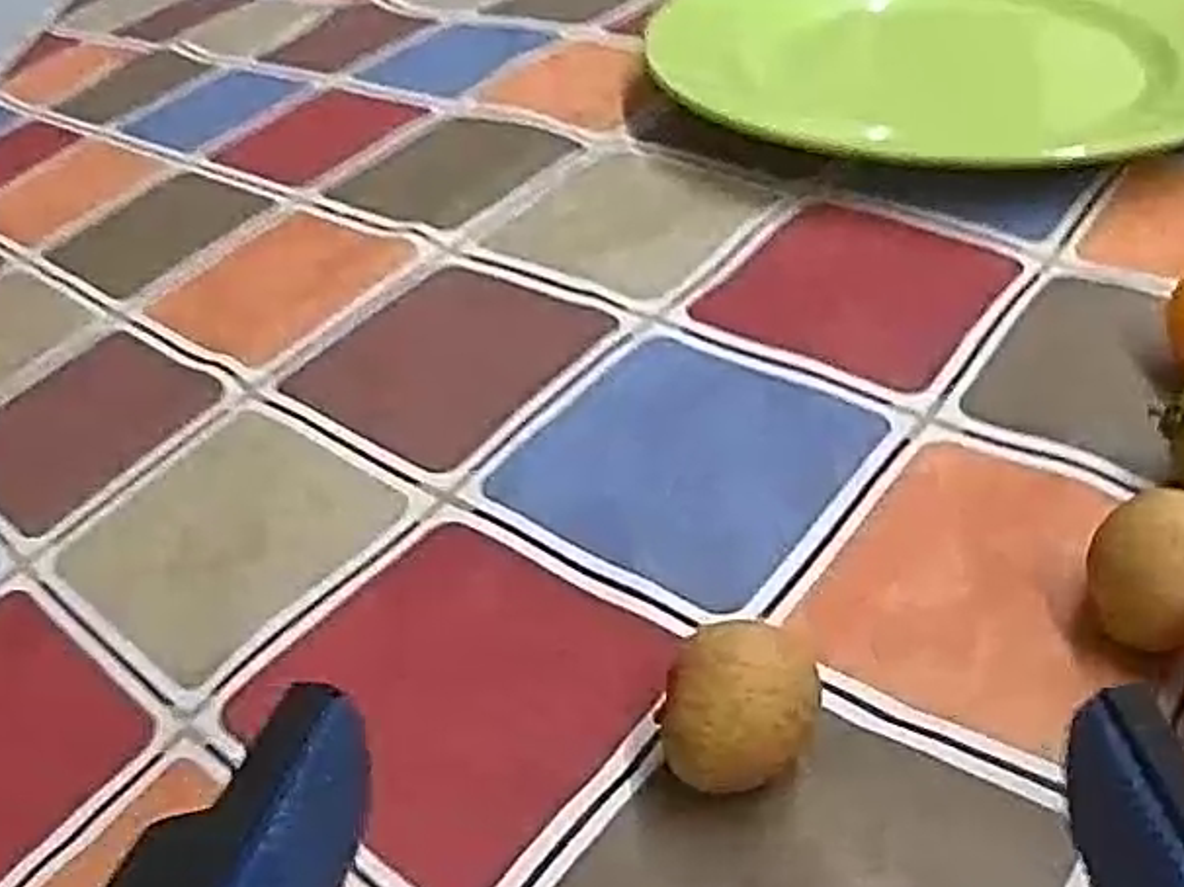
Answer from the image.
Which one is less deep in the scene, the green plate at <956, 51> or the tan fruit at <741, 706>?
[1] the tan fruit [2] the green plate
1
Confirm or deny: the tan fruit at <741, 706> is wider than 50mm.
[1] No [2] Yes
1
